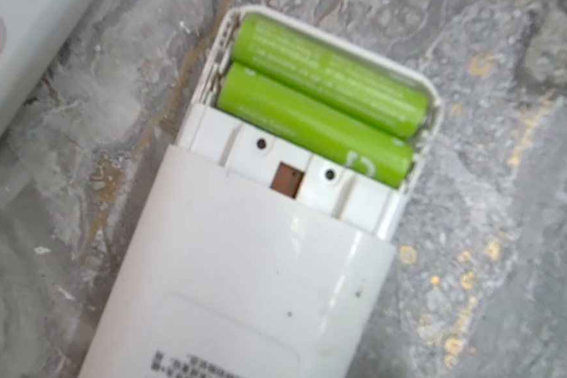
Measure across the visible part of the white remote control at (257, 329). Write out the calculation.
True size ≈ 5.2 cm
Edges: (119, 270), (347, 368)
Apparent size = √((347 - 119)² + (368 - 270)²) = 248 px
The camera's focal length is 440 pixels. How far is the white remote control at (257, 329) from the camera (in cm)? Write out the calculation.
Depth = focal length · true size / apparent size = 440 · 5.2 / 248 = 9.2 cm
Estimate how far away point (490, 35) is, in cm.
10.2
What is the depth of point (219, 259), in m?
0.09
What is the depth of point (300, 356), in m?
0.09
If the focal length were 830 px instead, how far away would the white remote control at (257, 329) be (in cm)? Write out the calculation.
Depth = focal length · true size / apparent size = 830 · 5.2 / 248 = 17.4 cm
